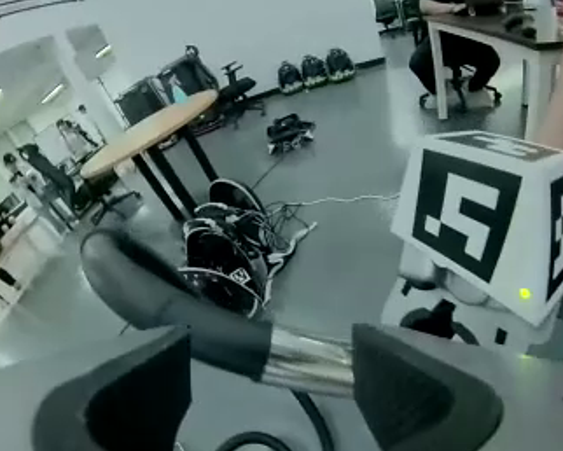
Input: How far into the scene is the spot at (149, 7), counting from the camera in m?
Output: 2.94
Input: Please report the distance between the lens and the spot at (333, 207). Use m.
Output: 1.53
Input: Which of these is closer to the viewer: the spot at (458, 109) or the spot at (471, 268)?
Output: spot at (471, 268)
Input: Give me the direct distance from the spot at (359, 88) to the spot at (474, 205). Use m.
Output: 3.28
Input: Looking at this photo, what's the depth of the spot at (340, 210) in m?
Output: 1.49
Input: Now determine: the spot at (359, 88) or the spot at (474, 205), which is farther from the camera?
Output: spot at (359, 88)
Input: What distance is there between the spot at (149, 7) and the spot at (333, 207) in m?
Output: 4.14
